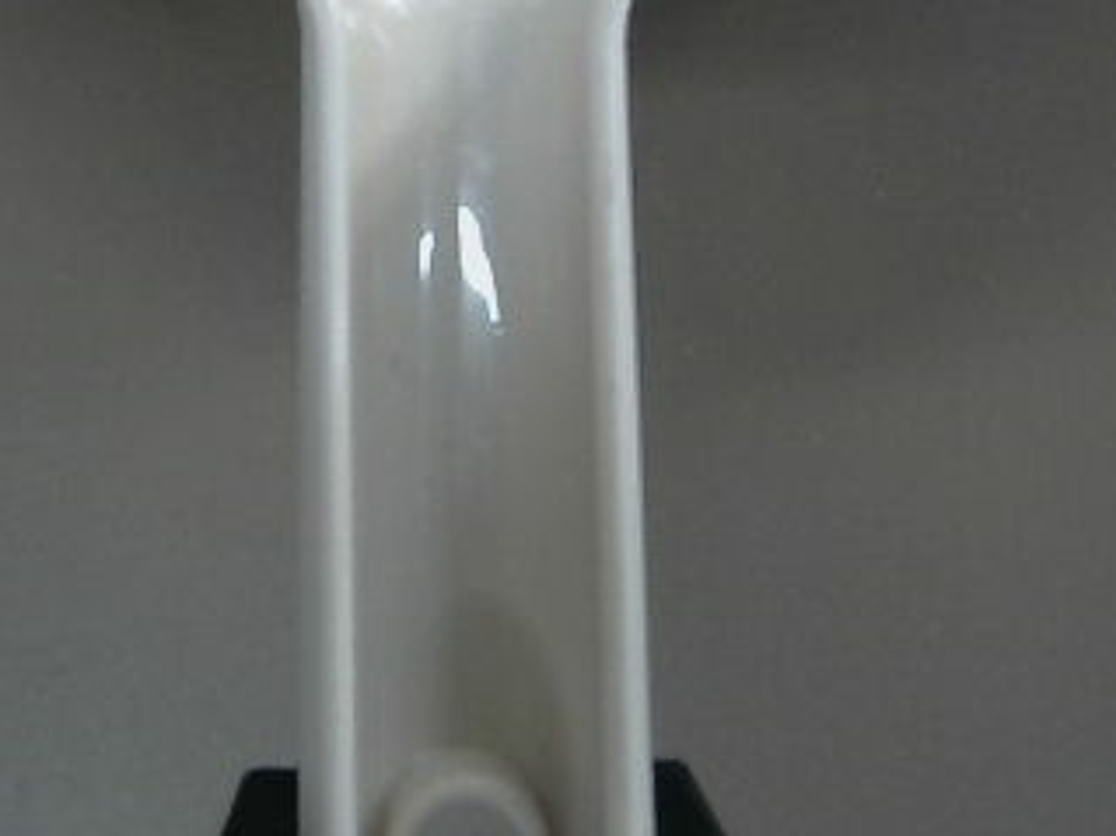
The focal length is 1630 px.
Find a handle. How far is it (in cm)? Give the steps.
Pixel: (474, 386)
Edge pixels: (307, 519), (639, 512)
Size in the image = √((639 - 307)² + (519 - 512)²) = 332 px
Actual size ≈ 3.0 cm
Distance from the camera = focal length × actual size / size in the image = 1630 × 3.0 / 332 = 14.7 cm
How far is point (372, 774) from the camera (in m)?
0.145
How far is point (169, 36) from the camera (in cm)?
24.8
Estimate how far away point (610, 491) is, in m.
0.145
